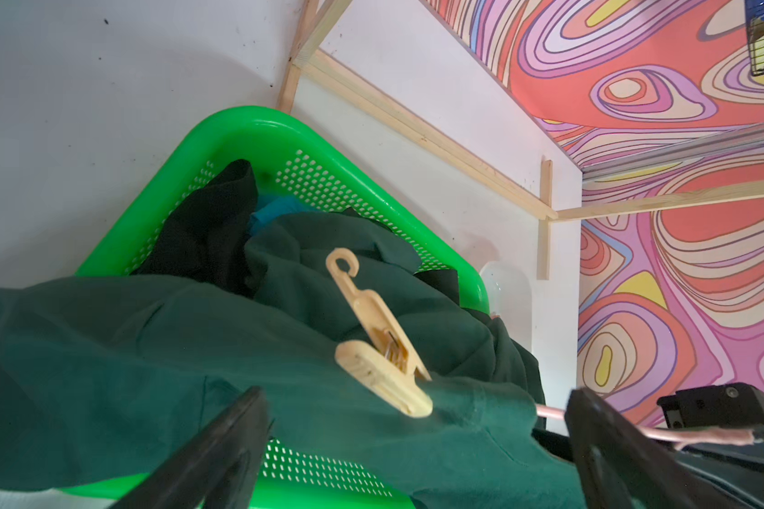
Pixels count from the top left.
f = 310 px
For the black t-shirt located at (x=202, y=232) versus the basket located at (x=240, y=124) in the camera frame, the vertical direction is down.
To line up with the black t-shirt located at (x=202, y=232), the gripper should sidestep left.
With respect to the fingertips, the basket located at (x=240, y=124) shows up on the left side of the frame.
